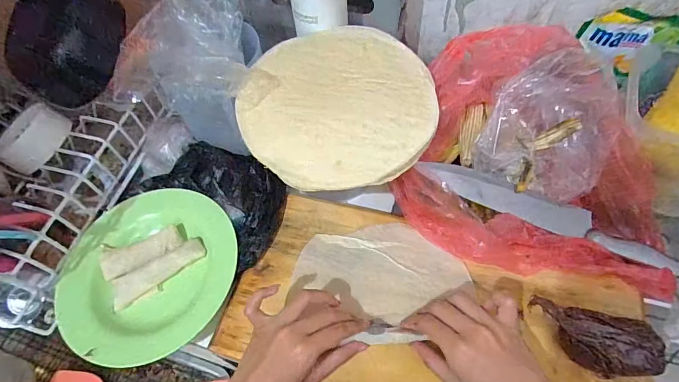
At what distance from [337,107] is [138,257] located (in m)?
0.28

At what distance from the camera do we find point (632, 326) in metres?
0.35

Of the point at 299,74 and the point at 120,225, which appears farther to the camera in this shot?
the point at 120,225

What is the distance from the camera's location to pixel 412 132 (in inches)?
14.69

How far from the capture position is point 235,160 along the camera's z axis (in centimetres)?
47.2

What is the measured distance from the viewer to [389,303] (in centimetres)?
40.5

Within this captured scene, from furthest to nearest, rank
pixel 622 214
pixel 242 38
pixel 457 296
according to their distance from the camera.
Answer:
pixel 242 38
pixel 622 214
pixel 457 296

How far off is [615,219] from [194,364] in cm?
58.1

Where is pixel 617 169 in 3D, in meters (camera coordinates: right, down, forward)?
(0.280, -0.022, 0.401)

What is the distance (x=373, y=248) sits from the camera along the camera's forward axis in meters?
0.44

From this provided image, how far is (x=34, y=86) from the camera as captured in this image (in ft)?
1.64

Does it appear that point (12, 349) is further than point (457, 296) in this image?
Yes

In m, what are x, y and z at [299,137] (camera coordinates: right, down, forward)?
(-0.038, -0.051, 0.377)

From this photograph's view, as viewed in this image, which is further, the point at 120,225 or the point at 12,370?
the point at 12,370

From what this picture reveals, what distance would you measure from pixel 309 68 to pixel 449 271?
0.26m

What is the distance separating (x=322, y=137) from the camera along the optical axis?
37.5 centimetres

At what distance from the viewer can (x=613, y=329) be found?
1.134 ft

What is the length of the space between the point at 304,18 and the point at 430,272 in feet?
1.04

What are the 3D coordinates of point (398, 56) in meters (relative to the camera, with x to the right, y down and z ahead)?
(0.063, -0.143, 0.423)

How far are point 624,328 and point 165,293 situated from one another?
1.471 ft

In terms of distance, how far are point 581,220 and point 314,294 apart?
0.29 metres

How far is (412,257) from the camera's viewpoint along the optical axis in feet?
1.41

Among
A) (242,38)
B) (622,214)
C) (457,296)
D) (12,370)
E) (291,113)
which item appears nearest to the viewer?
(457,296)
